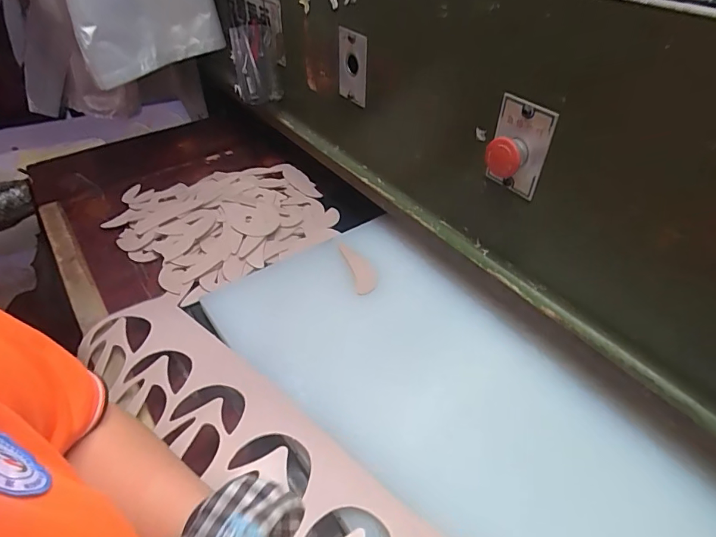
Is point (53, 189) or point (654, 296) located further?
point (53, 189)

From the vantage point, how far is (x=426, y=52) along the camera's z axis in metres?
0.51

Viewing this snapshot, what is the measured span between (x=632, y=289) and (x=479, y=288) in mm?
169

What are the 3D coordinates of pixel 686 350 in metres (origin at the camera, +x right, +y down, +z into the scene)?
(0.276, 0.069, 0.375)

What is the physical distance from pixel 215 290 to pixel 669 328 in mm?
510

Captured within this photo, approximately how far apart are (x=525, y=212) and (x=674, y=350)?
18.2 cm

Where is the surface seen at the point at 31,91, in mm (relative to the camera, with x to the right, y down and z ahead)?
(-627, -341, 858)

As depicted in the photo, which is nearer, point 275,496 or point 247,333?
point 275,496

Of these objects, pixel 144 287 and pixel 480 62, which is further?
pixel 144 287

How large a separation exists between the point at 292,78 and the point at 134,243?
37.1cm

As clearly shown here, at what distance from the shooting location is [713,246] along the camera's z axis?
321 millimetres

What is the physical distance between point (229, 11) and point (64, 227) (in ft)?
1.55

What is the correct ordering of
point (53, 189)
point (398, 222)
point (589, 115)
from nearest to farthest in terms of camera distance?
point (589, 115) → point (398, 222) → point (53, 189)

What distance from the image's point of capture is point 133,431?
345 mm

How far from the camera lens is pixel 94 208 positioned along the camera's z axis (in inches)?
29.38

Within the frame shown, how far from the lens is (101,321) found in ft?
1.79

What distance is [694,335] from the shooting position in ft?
1.20

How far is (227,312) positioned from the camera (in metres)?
0.59

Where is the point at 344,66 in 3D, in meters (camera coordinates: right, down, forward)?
(-0.020, -0.282, 0.622)

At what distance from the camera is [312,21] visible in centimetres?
63.6

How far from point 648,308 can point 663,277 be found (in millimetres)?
36

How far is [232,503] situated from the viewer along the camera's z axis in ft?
0.94

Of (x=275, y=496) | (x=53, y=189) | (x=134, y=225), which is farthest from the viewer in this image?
(x=53, y=189)
